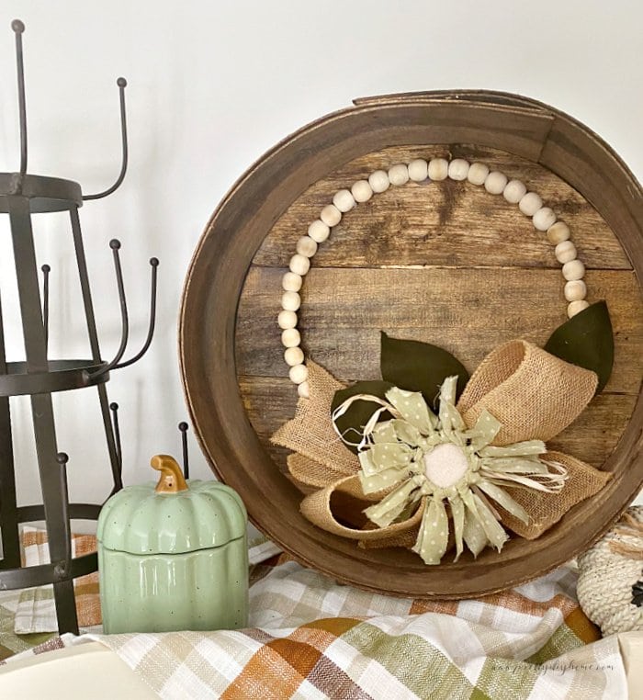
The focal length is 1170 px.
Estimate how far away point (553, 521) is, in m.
1.05
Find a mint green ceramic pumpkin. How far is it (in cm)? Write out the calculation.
Location: (173, 556)
Edge pixels: (163, 631), (176, 464)
Apparent size = √((176 − 163)² + (631 − 464)²) = 168 px
Real size ≈ 13.5 cm
Depth = focal length × real size ÷ apparent size = 1170 × 13.5 ÷ 168 = 94.0 cm
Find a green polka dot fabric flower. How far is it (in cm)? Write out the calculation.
Location: (445, 470)
Edge pixels: (332, 417), (527, 514)
Apparent size = √((527 − 332)² + (514 − 417)²) = 218 px
Real size ≈ 19.3 cm
Depth = focal length × real size ÷ apparent size = 1170 × 19.3 ÷ 218 = 103.6 cm
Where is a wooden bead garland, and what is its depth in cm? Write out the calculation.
Location: (399, 180)
Edge pixels: (283, 276), (547, 208)
Apparent size = √((547 − 283)² + (276 − 208)²) = 273 px
Real size ≈ 25.2 cm
Depth = focal length × real size ÷ apparent size = 1170 × 25.2 ÷ 273 = 108.0 cm
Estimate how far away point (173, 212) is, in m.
1.18
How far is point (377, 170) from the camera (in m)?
1.08
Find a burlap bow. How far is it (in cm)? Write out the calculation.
Location: (487, 396)
Edge pixels: (302, 490), (592, 396)
Apparent size = √((592 − 302)² + (490 − 396)²) = 305 px
Real size ≈ 27.2 cm
Depth = focal length × real size ÷ apparent size = 1170 × 27.2 ÷ 305 = 104.3 cm
